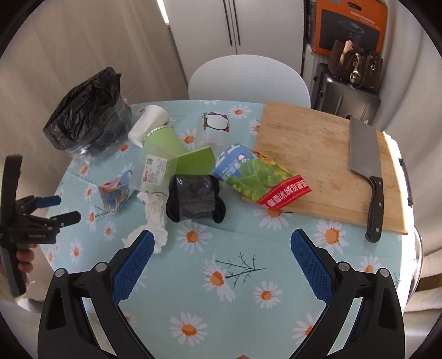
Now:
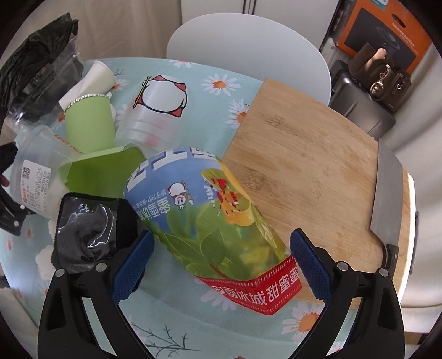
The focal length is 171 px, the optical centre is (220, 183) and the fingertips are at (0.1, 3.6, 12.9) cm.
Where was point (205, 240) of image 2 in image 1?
[258, 172]
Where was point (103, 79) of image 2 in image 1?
[162, 116]
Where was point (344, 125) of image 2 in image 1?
[320, 116]
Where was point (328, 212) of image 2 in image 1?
[318, 164]
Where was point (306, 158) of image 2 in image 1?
[298, 140]
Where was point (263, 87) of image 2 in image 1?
[265, 108]
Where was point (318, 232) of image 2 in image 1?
[314, 175]
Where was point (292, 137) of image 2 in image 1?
[287, 131]
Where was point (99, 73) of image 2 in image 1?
[158, 112]
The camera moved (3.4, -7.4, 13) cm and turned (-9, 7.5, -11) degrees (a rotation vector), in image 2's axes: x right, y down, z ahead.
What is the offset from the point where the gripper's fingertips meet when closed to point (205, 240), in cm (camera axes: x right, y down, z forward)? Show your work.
Match in image 1: (258, 172)
Lens distortion: small
Without the rotation = (258, 172) rotated by (9, -7.5, 11) degrees = (240, 151)
Disparity in y = 151 − 240 = -89 px
Pixels from centre = 151 − 183 = -32 px
Depth = (focal length × move down − pixels from centre × move ahead) / disparity = (171 × (-7.4) − (-32) × 13) / (-89) = (-1265.4 − (-416)) / (-89) = -849.4 / (-89) = 9.5 cm
Right of the camera = (x − centre x) × depth / focal length = (205 − 220) × 9.5 / 171 = -0.8 cm
Down from the camera = (y − centre y) × depth / focal length = (240 − 183) × 9.5 / 171 = 3.2 cm
Offset = (right, down, depth) − fingertips = (-0.8, 3.2, 9.5) − (0.1, 3.6, 12.9) = (-0.9, -0.4, -3.4) cm
Between the fingers? maybe
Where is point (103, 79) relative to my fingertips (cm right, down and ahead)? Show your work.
Match in image 1: (162, 116)
Lens distortion: too large to triangulate
Depth by eye ≈ 16.7 cm
Right of the camera ≈ -17.0 cm
Down from the camera ≈ -15.2 cm
Offset = (right, down, depth) − fingertips = (-17.0, -15.2, 16.7) − (0.1, 3.6, 12.9) = (-17.1, -18.8, 3.8) cm
Between the fingers? no
